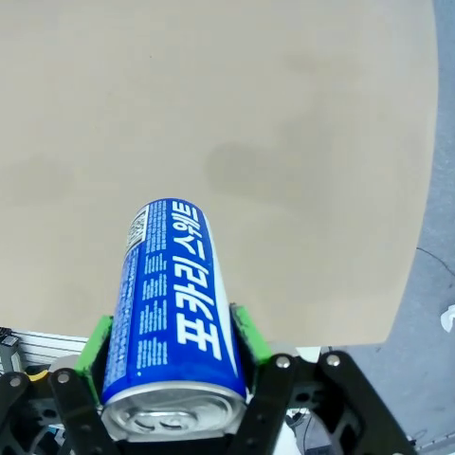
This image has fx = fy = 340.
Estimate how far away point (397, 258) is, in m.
0.380
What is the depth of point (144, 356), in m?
0.101
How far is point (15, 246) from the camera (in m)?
0.443
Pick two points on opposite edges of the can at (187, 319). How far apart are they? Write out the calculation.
Actual size ≈ 4.4 cm
Opposite edges: (114, 319), (230, 319)
Size in the image = 230 − 114 = 116 px
